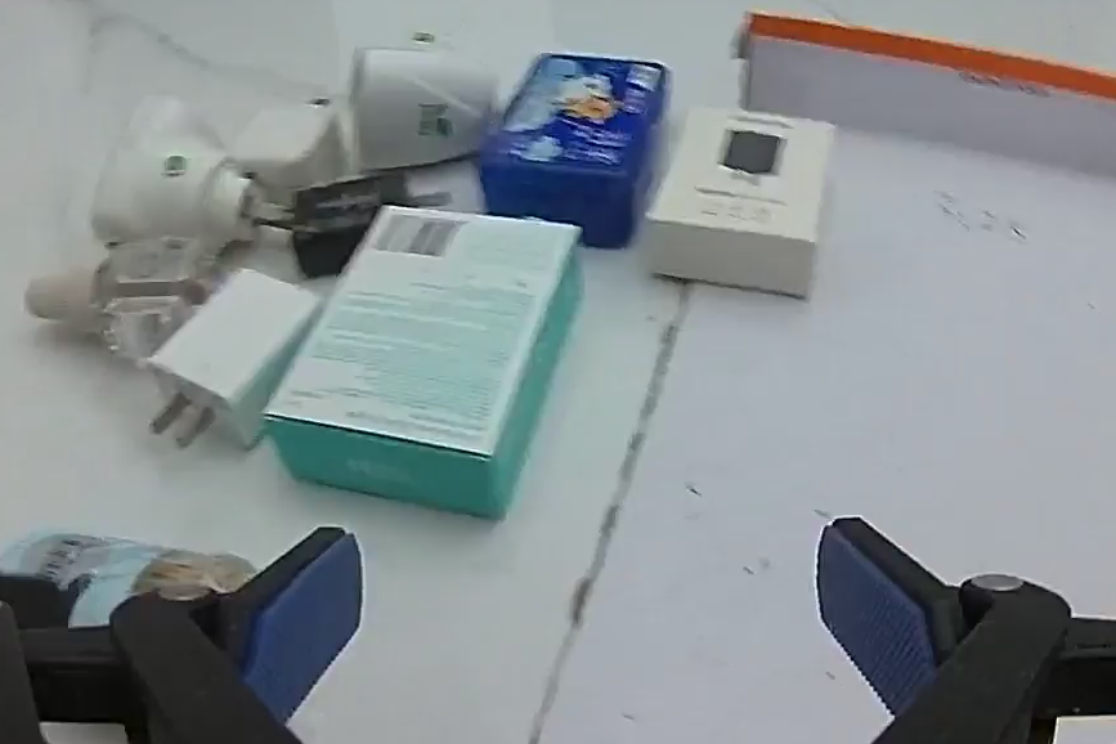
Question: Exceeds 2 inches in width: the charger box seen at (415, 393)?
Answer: Yes

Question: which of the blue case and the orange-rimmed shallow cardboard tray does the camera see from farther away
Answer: The blue case

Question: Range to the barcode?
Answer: 12.7 inches

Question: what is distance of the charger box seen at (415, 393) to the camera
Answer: 10.7 inches

